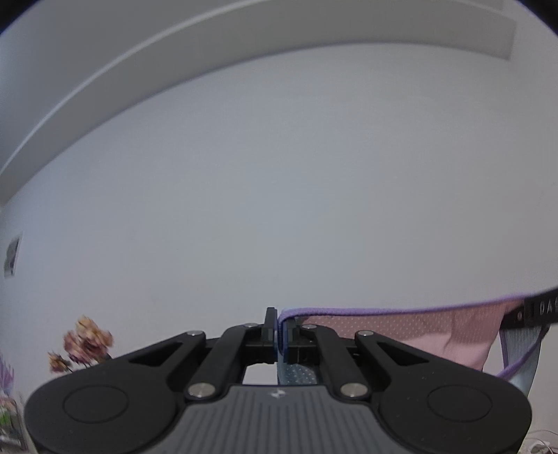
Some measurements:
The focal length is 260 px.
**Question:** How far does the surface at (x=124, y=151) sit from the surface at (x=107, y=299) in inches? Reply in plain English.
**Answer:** The direct distance between the surface at (x=107, y=299) and the surface at (x=124, y=151) works out to 25.4 inches.

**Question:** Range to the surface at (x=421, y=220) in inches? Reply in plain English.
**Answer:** The distance from the camera to the surface at (x=421, y=220) is 22.9 inches.

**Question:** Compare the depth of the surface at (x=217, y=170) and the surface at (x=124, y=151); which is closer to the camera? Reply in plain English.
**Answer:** Of the surface at (x=217, y=170) and the surface at (x=124, y=151), the shallower in depth is the surface at (x=217, y=170).

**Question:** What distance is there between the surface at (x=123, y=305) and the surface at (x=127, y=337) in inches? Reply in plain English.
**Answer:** The Euclidean distance from the surface at (x=123, y=305) to the surface at (x=127, y=337) measures 4.2 inches.

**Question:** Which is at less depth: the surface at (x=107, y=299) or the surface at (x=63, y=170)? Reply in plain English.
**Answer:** Of the surface at (x=107, y=299) and the surface at (x=63, y=170), the camera is closer to the surface at (x=107, y=299).

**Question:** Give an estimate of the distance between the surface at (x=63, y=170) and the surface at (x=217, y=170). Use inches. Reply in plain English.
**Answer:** The distance of the surface at (x=63, y=170) from the surface at (x=217, y=170) is about 46.7 inches.

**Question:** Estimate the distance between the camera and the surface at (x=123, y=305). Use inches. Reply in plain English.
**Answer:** Measured from the camera, the surface at (x=123, y=305) is 28.4 inches away.

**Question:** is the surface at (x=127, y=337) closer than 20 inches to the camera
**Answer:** no

